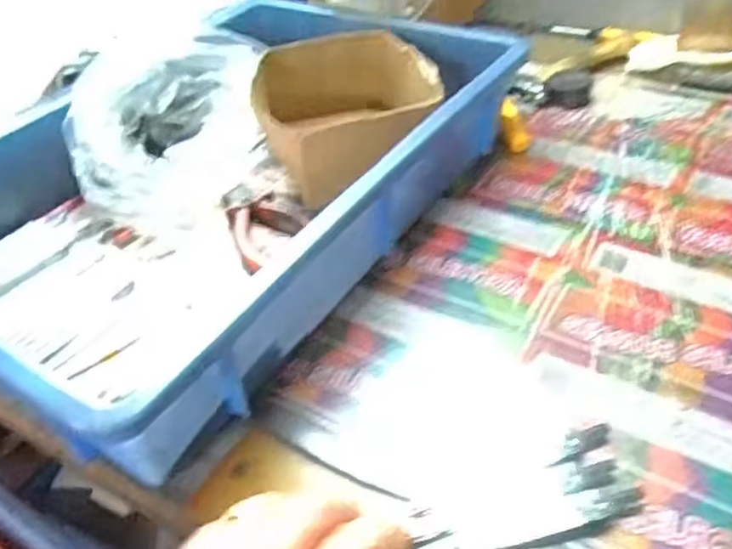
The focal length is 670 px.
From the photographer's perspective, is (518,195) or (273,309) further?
(518,195)

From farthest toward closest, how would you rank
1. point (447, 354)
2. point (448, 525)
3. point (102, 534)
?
1. point (102, 534)
2. point (447, 354)
3. point (448, 525)

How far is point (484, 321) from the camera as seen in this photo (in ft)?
1.345

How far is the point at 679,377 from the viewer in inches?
14.42

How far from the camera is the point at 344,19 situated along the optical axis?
0.601 metres

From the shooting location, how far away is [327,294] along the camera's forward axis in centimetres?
40.3

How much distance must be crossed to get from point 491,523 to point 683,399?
131mm

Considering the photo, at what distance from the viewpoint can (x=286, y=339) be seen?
378 mm

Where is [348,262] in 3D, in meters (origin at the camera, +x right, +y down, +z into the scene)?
(-0.011, -0.008, 0.410)

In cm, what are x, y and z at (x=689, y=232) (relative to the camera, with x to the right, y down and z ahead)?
(22.3, -2.9, 45.8)

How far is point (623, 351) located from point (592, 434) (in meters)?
0.070

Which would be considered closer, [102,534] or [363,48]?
[102,534]

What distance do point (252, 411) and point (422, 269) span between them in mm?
152

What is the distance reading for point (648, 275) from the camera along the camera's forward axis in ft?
1.407

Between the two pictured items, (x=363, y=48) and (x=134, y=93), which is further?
(x=363, y=48)

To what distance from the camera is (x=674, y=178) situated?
19.77 inches

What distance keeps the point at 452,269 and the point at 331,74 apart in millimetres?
249

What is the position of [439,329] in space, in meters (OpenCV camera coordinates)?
(0.045, 0.034, 0.408)

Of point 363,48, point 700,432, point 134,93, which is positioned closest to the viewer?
point 700,432

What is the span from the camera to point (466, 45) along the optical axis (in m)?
0.550

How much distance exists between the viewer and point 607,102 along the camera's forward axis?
0.597 metres

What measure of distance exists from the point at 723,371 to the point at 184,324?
31.8 cm

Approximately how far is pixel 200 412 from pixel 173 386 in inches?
1.64
